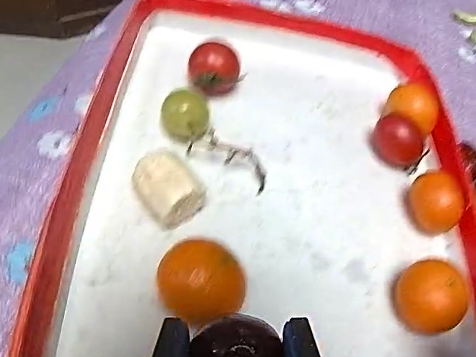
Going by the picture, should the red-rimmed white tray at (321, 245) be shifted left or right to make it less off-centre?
left
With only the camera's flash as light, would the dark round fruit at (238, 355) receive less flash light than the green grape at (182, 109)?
no
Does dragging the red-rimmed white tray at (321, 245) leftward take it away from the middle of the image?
no
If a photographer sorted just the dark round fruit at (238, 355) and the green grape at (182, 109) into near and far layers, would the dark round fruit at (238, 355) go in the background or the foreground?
the foreground
